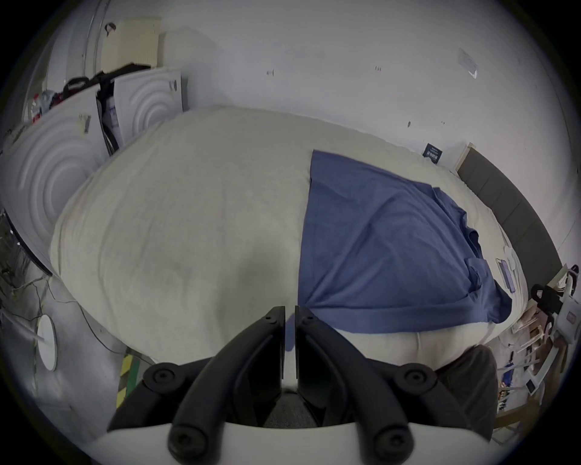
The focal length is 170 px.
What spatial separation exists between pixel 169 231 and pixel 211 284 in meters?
0.113

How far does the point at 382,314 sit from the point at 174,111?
1.383 m

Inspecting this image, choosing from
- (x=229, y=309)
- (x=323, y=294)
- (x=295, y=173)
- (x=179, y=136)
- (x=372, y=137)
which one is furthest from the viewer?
(x=372, y=137)

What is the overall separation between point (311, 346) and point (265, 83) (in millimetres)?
1260

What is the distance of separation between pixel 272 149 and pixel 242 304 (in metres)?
0.381

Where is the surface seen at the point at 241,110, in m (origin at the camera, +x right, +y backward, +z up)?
(-0.241, -0.688, 0.605)

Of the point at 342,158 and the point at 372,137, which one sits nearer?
the point at 342,158

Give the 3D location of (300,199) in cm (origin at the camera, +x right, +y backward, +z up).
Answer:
(1.8, -30.4, 6.1)

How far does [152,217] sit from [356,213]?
1.194 ft

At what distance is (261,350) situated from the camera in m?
0.063

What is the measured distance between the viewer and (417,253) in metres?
0.276

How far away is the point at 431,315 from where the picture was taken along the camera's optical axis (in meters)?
0.203

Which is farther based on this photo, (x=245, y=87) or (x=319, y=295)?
(x=245, y=87)

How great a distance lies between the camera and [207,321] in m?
0.165

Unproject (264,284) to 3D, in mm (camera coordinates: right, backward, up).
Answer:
(-32, -201, -62)

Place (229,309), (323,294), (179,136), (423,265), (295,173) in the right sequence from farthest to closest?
(179,136) > (295,173) > (423,265) > (323,294) > (229,309)

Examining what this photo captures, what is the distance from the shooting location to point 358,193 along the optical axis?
1.151 feet

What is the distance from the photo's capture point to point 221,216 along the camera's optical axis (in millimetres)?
250

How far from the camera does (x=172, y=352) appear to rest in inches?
5.33

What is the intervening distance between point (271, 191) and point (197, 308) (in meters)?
0.222

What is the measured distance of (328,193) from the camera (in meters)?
0.329

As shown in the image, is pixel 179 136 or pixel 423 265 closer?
pixel 423 265

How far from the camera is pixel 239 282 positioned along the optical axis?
19.7 cm
